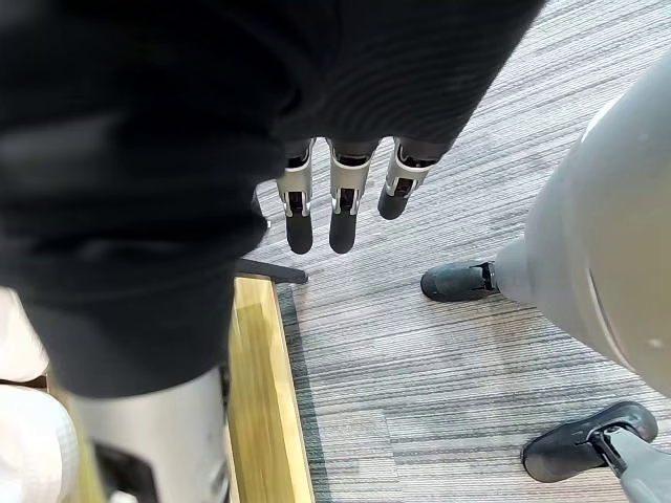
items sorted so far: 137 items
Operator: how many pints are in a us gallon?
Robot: there are 8 pints in a us gallon.
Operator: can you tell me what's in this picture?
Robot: a close view of black and silver robot fingers over a grey streaky floor, with a yellowish wooden-looking edge and some blurry white things at the lower left.
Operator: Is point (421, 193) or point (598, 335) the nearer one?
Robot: point (598, 335)
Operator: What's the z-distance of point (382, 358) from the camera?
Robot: approx. 573 mm
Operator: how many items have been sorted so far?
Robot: 137 items
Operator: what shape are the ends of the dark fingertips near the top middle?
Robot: rounded
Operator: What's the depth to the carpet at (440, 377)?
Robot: approx. 531 mm
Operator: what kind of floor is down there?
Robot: grey streaky carpet
